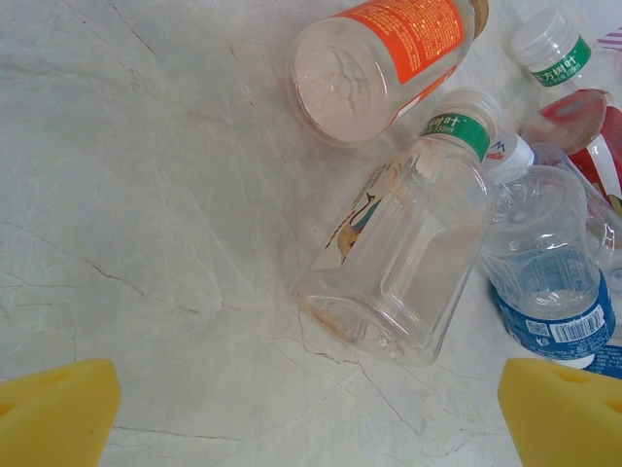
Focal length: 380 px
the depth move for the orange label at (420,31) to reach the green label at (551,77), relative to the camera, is farther
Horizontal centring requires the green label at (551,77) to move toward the left.
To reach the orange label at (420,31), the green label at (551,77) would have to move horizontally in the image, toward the left.
